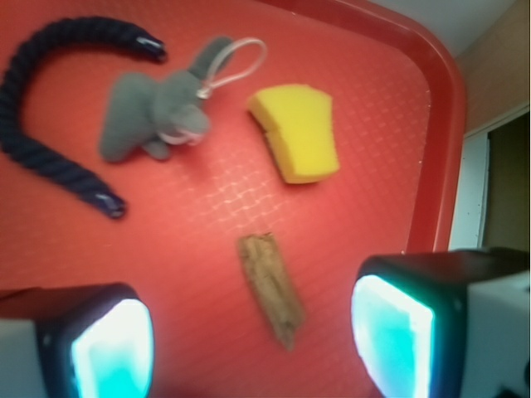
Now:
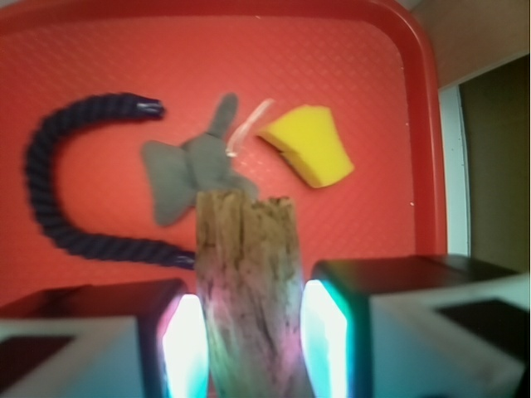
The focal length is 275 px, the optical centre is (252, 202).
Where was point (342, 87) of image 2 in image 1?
[356, 100]
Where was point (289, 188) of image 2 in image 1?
[261, 176]
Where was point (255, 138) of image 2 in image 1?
[245, 112]
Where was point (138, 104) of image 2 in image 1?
[140, 37]
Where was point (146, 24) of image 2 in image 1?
out of view
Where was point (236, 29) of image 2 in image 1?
[267, 15]
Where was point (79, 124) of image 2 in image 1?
[79, 36]
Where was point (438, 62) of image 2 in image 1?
[470, 107]
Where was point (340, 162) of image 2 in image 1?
[324, 154]
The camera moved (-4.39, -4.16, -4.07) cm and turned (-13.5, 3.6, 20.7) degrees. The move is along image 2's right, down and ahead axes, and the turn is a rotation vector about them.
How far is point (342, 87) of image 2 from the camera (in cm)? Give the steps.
Match in image 1: (356, 100)
Lens distortion: small
With the camera's turn undone = (356, 100) rotated by (13.5, -3.6, -20.7) degrees = (290, -11)
Parallax in y = -11 - 87 = -98 px
Pixels from centre = -11 - 202 = -213 px
Depth = (focal length · move down - pixels from centre · move ahead) / parallax = (275 · (-4.16) - (-213) · (-4.07)) / (-98) = (-1144 - 866.91) / (-98) = -2010.91 / (-98) = 20.5 cm
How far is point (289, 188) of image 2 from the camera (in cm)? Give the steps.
Match in image 1: (261, 176)
Lens distortion: small
With the camera's turn undone = (261, 176) rotated by (13.5, -3.6, -20.7) degrees = (222, 111)
Parallax in y = 111 - 188 = -77 px
Pixels from centre = 111 - 202 = -91 px
Depth = (focal length · move down - pixels from centre · move ahead) / parallax = (275 · (-4.16) - (-91) · (-4.07)) / (-77) = (-1144 - 370.37) / (-77) = -1514.37 / (-77) = 19.7 cm
